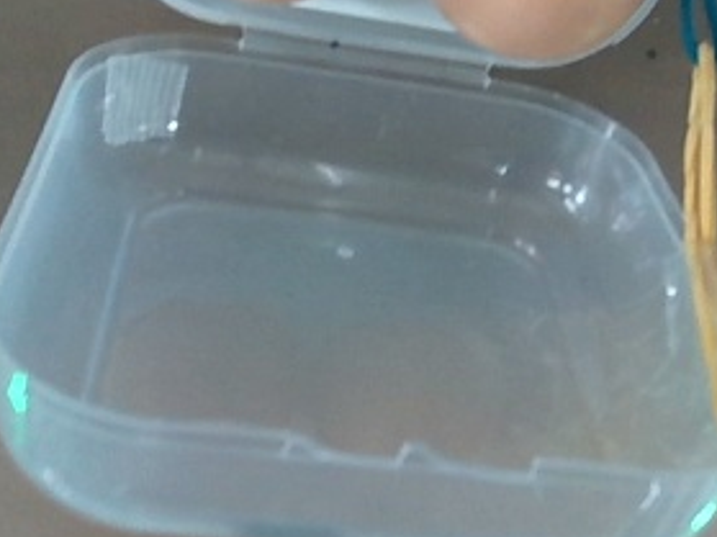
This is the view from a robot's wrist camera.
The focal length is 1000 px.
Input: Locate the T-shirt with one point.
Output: not in this picture
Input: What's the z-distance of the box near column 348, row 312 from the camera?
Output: 9.5 inches
